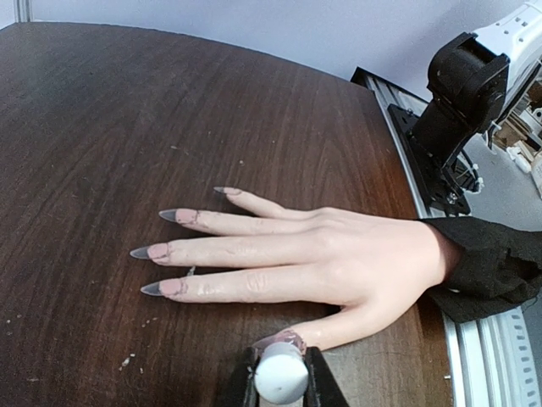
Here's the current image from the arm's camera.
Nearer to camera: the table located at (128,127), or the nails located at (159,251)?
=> The nails
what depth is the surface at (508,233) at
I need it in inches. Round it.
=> 8 in
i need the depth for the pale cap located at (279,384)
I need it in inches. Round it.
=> 3 in
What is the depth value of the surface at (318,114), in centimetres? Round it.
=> 31 cm
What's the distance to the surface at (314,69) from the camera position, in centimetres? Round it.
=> 40 cm
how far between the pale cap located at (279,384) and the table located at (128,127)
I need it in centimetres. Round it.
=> 22 cm
